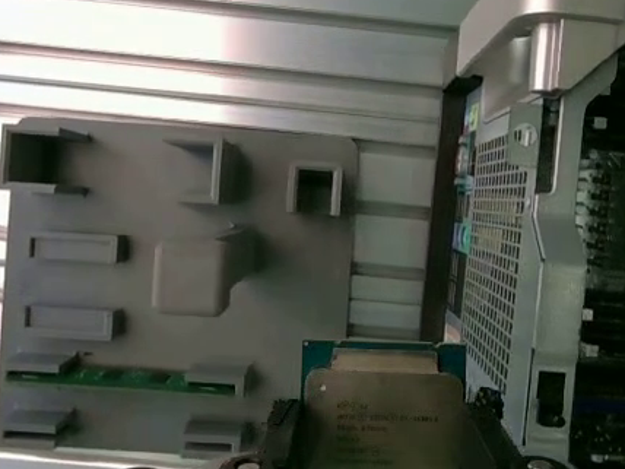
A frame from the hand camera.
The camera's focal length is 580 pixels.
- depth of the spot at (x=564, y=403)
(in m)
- roughly 0.207 meters
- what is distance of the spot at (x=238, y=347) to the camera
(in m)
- roughly 0.376 meters
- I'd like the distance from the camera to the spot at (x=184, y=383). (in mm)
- roughly 359 millimeters
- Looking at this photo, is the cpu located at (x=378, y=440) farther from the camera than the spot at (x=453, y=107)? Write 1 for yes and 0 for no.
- 0
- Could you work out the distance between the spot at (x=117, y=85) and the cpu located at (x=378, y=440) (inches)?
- roughly 11.9 inches
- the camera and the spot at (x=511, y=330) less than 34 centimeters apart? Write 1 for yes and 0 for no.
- 1
